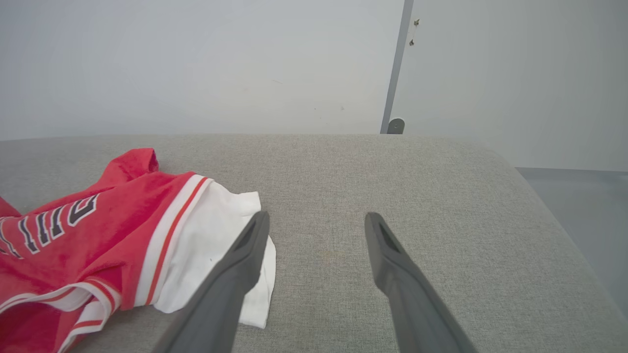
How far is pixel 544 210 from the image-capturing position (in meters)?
0.292

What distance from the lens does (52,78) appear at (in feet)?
1.718

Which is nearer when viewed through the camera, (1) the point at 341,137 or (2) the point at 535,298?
(2) the point at 535,298

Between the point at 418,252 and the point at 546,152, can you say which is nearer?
the point at 418,252

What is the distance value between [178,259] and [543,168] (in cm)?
100.5

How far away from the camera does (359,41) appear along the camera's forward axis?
1.535 ft

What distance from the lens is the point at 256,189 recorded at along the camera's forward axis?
295 millimetres

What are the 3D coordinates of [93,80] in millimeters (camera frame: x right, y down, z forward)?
(-503, -261, 529)

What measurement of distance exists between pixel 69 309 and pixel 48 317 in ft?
0.093

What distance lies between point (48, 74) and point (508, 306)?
0.919 metres

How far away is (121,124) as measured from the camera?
2.000ft

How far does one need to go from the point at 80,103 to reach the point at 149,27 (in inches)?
11.73

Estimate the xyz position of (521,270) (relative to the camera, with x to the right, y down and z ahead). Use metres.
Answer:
(0.202, 0.074, 0.228)

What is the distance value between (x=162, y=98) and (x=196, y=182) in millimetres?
477

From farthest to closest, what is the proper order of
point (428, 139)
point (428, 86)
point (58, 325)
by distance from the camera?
1. point (428, 86)
2. point (428, 139)
3. point (58, 325)

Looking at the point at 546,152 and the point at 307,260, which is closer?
the point at 307,260

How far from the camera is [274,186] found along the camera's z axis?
0.299 metres

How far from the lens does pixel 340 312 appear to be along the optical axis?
19.9cm

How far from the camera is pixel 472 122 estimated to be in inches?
25.40

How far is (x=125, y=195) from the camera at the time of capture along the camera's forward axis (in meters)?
0.190

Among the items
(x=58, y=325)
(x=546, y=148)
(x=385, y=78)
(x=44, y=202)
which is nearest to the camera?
(x=58, y=325)

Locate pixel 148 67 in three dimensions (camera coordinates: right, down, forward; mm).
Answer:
(-358, -276, 510)

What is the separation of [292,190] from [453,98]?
0.543 m
